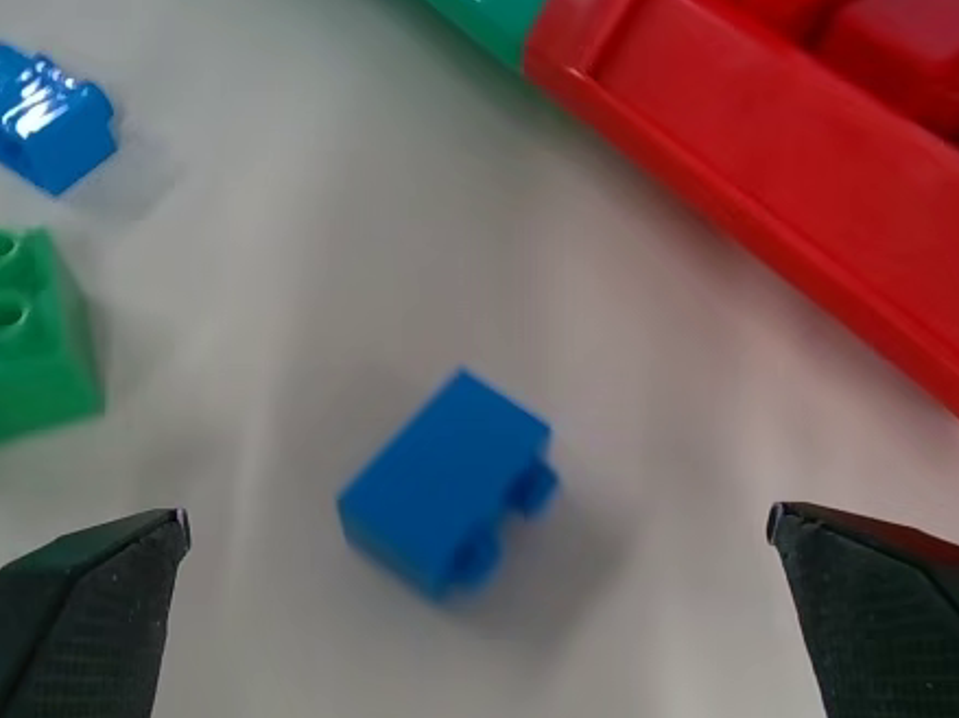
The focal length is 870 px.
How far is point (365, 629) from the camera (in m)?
0.14
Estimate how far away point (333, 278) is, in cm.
17.6
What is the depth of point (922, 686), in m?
0.07
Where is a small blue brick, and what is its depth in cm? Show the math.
Position in the image: (427, 509)
Endpoints: (390, 568), (516, 406)
Apparent size = √((516 - 390)² + (568 - 406)²) = 205 px
Real size ≈ 3.3 cm
Depth = focal length × real size / apparent size = 870 × 3.3 / 205 = 14.0 cm
